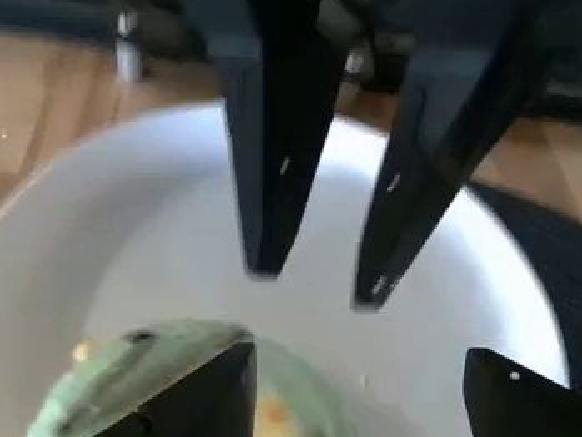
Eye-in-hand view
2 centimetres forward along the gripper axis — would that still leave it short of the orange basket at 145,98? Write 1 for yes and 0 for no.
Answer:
I'd need a view that shows the orange basket, and this one doesn't.
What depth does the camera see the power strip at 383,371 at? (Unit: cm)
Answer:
There isn't a power strip in this view.
Are the gripper and the round white plate at 12,311 aligned to within 5 centimetres? Write 1 for yes and 0 for no.
Answer:
0
